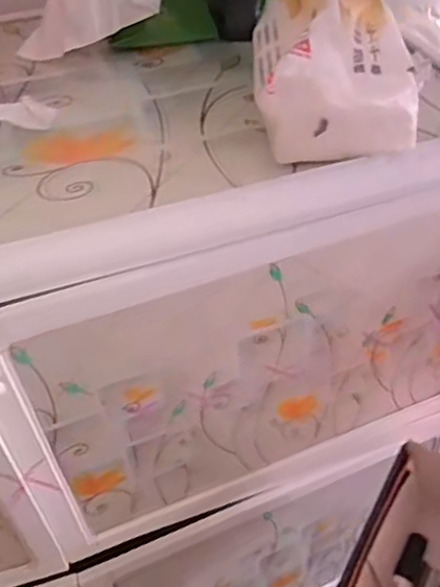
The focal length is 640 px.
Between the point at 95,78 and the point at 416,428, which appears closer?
the point at 95,78

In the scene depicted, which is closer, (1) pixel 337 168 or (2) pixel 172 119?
(1) pixel 337 168

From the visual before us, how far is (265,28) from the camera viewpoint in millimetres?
463

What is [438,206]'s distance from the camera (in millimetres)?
417

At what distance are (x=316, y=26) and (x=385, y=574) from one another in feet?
1.323

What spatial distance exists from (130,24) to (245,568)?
49.9cm

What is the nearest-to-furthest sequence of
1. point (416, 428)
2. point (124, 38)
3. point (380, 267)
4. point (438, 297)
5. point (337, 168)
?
1. point (337, 168)
2. point (380, 267)
3. point (438, 297)
4. point (124, 38)
5. point (416, 428)

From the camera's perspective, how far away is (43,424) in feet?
1.354

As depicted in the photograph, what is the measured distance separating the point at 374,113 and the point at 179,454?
0.927 ft

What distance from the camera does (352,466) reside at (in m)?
0.588

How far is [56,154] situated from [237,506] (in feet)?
1.122

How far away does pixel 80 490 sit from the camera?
1.560 feet

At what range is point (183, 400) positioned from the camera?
44.9 centimetres

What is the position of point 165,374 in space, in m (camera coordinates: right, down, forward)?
(-0.035, 0.053, 0.428)

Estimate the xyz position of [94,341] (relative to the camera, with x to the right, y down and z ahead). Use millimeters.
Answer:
(-73, 28, 383)

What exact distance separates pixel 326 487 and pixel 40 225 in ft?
1.223

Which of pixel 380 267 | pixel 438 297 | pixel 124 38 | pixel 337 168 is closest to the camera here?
pixel 337 168

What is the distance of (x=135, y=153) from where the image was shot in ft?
1.372

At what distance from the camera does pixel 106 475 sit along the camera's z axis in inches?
18.58

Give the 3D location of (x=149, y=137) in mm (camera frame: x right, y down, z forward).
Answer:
(-47, -106, 431)

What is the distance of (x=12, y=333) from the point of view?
0.354 metres

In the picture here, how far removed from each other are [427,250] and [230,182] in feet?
0.503

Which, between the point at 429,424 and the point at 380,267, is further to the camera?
the point at 429,424
